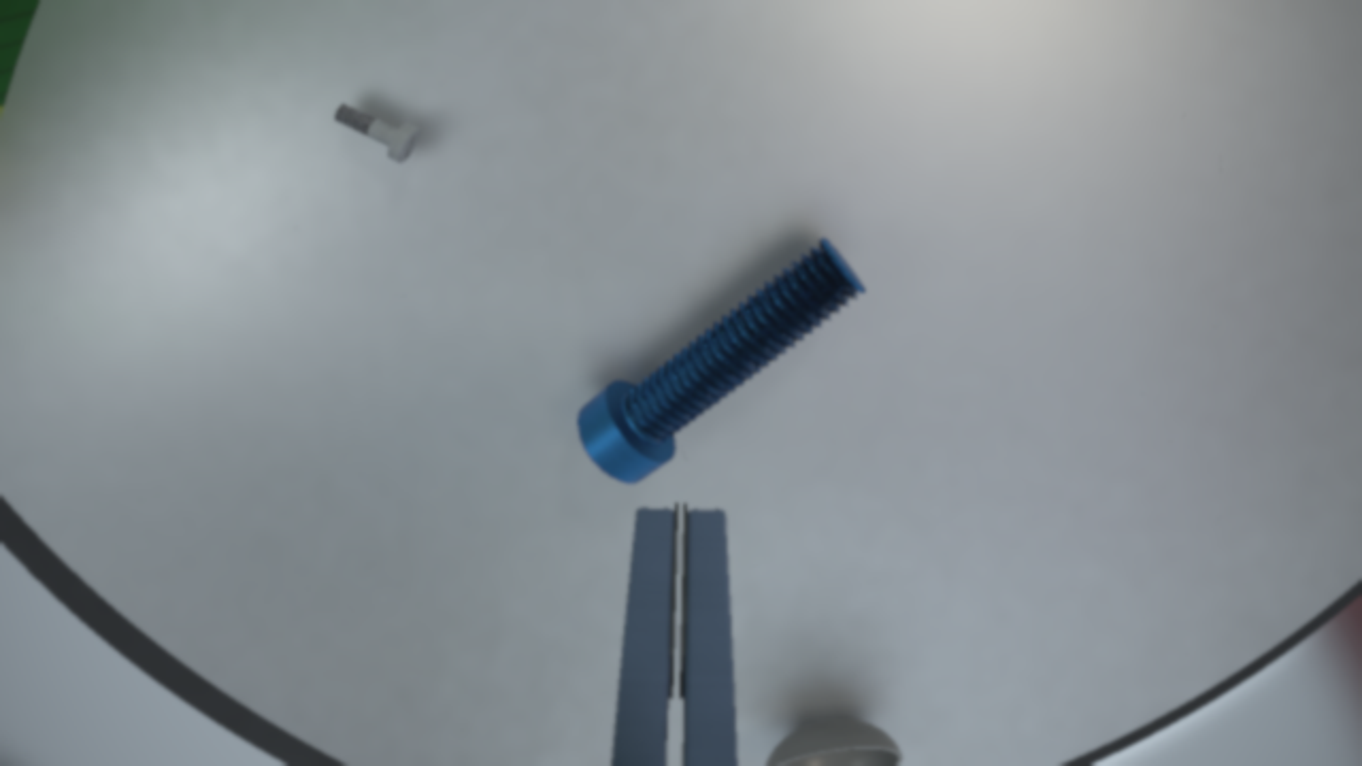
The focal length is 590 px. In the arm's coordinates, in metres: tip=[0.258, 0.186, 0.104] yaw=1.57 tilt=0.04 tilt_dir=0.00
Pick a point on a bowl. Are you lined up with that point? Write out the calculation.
Bowl: at (837, 739)
Where the gripper would land: (685, 311)
Gap right in the image ≈ 0.102 m
Gap up in the image ≈ -0.272 m
Image right, in the arm's axes = (cos(yaw), sin(yaw)) = (cos(1.57), sin(1.57)) = (0.001, 1.000)
Image up, in the arm's axes = (-sin(yaw), cos(yaw)) = (-1.000, 0.001)
Move = gap right × image right + gap up × image up = 0.102 × (0.001, 1.000) + (-0.272) × (-1.000, 0.001) = (0.272, 0.102) m
Goal = tip + move = (0.258, 0.186) + (0.272, 0.102) = (0.530, 0.288) m
Distance to move = √(0.272² + 0.102²) = 0.290 m
Lined up (within 0.02 m)? 0.290 ≥ 0.02, so no
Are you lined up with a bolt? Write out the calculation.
Bolt: at (711, 367)
Where the gripper would land: (685, 311)
Gap right in the image ≈ 0.008 m
Gap up in the image ≈ -0.004 m
Image right, in the arm's axes = (cos(yaw), sin(yaw)) = (cos(1.57), sin(1.57)) = (0.001, 1.000)
Image up, in the arm's axes = (-sin(yaw), cos(yaw)) = (-1.000, 0.001)
Move = gap right × image right + gap up × image up = 0.008 × (0.001, 1.000) + (-0.004) × (-1.000, 0.001) = (0.004, 0.008) m
Goal = tip + move = (0.258, 0.186) + (0.004, 0.008) = (0.262, 0.194) m
Distance to move = √(0.004² + 0.008²) = 0.009 m
Lined up (within 0.02 m)? 0.009 < 0.02, so yes
